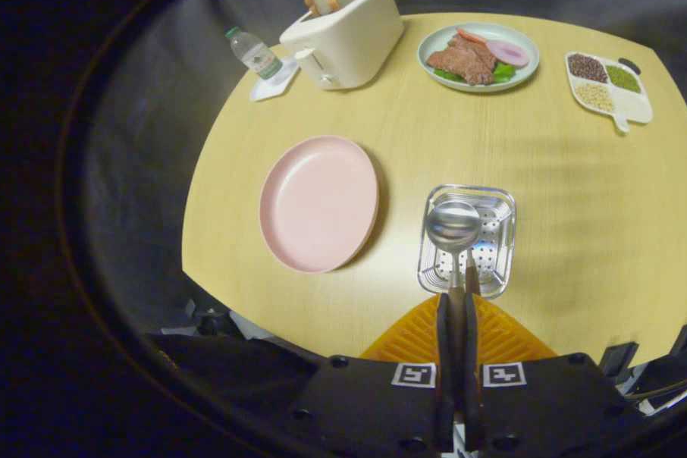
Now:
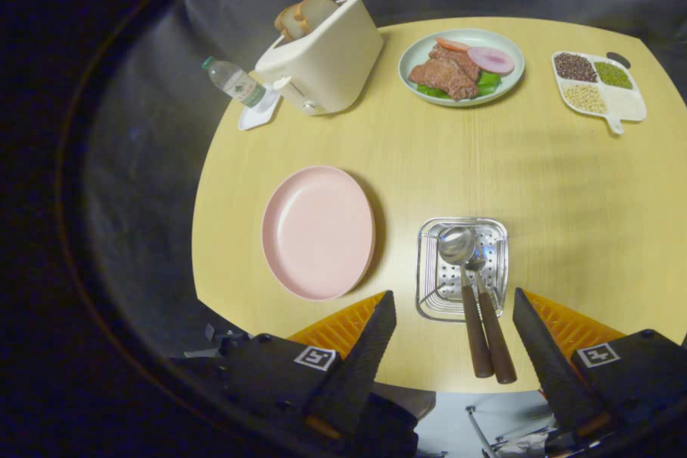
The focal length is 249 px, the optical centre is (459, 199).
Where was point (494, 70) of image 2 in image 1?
[510, 62]
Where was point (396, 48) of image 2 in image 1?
[416, 35]
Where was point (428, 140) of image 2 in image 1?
[440, 121]
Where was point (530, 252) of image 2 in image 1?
[531, 237]
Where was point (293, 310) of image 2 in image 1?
[281, 285]
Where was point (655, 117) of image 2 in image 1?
[660, 121]
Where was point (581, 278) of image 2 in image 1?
[578, 268]
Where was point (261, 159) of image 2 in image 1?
[270, 130]
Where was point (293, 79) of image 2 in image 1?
[315, 51]
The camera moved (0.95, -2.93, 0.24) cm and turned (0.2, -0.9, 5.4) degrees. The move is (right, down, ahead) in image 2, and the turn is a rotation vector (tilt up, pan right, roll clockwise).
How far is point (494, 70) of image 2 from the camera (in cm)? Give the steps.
Match in image 1: (510, 62)
Lens distortion: too large to triangulate
Depth by eye ≈ 33.2 cm
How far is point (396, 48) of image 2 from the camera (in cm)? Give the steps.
Match in image 1: (416, 35)
Lens distortion: too large to triangulate
Depth by eye ≈ 40.0 cm
